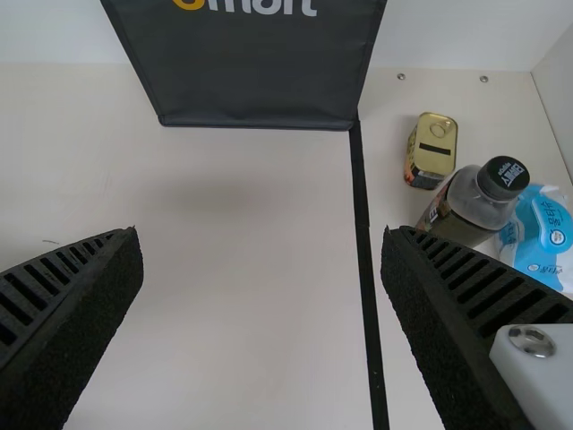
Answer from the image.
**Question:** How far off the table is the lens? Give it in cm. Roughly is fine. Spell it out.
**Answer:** forty-four centimetres

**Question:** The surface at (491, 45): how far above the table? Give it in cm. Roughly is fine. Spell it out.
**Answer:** five centimetres

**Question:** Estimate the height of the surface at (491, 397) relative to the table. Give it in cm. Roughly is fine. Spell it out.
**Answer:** thirty-seven centimetres

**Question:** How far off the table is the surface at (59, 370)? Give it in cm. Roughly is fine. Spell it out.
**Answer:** thirty-six centimetres

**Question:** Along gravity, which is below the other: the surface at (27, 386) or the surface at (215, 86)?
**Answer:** the surface at (215, 86)

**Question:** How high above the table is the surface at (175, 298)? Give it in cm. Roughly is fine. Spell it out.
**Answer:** zero centimetres

